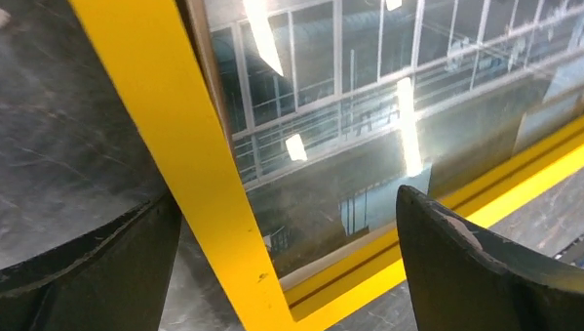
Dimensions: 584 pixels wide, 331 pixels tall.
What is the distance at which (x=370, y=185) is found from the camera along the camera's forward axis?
0.659 ft

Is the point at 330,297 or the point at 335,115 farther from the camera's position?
the point at 330,297

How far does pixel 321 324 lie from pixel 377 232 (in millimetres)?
55

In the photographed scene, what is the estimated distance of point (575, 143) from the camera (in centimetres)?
25.9

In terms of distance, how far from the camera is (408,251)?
132 millimetres

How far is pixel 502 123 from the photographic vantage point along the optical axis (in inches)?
8.90

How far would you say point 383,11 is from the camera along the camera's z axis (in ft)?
0.488

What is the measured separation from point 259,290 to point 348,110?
0.082 m

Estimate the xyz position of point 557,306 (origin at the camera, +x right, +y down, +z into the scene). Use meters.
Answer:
(0.037, 0.020, 0.060)

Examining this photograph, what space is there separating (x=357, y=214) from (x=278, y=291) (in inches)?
2.14

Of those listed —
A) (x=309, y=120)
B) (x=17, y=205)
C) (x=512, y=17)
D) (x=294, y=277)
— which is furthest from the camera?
(x=294, y=277)

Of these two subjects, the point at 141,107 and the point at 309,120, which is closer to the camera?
the point at 141,107

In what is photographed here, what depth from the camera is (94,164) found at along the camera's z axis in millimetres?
130

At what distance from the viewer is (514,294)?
71 mm

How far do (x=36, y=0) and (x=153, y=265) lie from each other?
0.245ft

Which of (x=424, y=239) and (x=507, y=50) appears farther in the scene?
(x=507, y=50)

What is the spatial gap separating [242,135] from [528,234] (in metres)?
0.297

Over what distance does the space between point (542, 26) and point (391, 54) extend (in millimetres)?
92

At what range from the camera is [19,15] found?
9.9 centimetres

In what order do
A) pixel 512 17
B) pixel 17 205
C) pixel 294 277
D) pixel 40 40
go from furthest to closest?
pixel 294 277 > pixel 512 17 > pixel 17 205 > pixel 40 40

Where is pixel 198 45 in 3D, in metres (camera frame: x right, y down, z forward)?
(-0.028, -0.036, 0.123)

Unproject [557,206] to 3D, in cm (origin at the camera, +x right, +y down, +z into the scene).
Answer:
(21.6, 3.3, 34.3)

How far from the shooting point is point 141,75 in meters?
0.102
